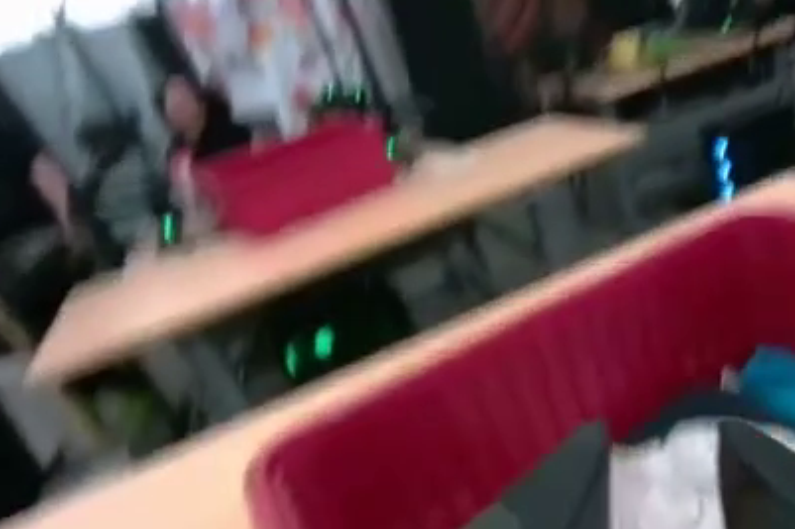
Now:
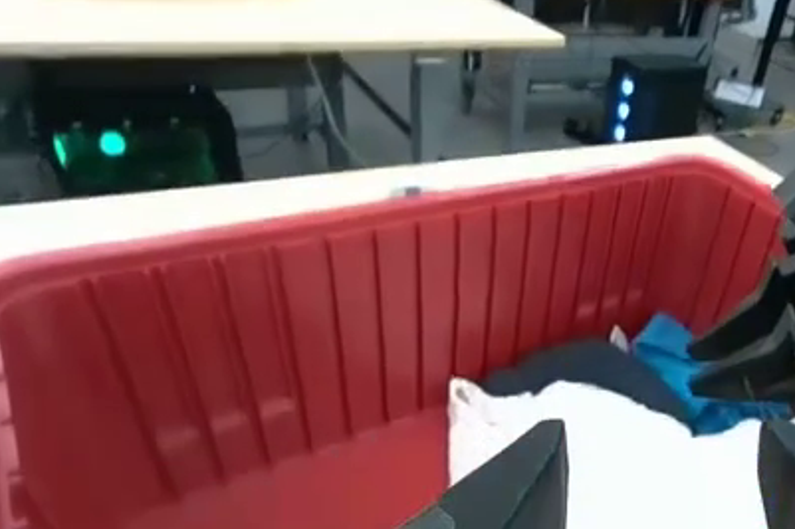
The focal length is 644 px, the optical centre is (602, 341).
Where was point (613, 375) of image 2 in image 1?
[724, 404]
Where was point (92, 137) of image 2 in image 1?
[308, 340]
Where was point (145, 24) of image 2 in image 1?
[328, 244]
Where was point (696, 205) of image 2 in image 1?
[758, 248]
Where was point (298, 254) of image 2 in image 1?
[451, 380]
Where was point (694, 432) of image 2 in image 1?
out of view
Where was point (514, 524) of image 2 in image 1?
on the gripper
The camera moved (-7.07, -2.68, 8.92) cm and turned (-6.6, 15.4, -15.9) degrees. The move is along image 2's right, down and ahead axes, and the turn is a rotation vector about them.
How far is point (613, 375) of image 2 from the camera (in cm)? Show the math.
In image 1: (724, 404)
Lens distortion: small
With the camera's turn undone = (724, 404) rotated by (6.6, -15.4, 15.9) degrees = (540, 336)
Disparity in x = 540 - 613 = -73 px
Pixels from centre = 540 - 602 = -62 px
Depth = (focal length * move right - pixels from centre * move ahead) / disparity = (644 * (-7.07) - (-62) * 8.92) / (-73) = (-4553.08 - (-553.04)) / (-73) = -4000.04 / (-73) = 54.8 cm
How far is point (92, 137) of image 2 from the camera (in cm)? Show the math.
In image 1: (308, 340)
Lens distortion: too large to triangulate
Estimated depth: about 174.9 cm
